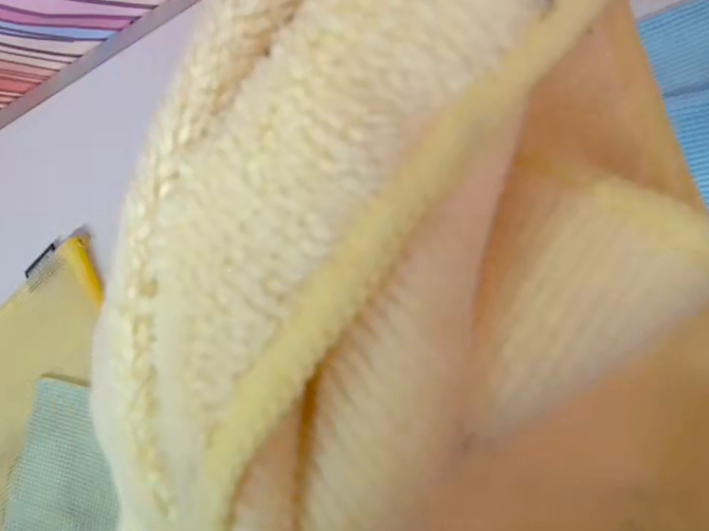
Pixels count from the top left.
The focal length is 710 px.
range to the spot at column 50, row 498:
49.2 cm
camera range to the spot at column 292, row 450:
8.1 cm
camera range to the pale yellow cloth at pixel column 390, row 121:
7.4 cm
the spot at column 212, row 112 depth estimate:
7.8 cm
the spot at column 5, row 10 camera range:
54.3 cm
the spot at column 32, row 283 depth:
54.5 cm
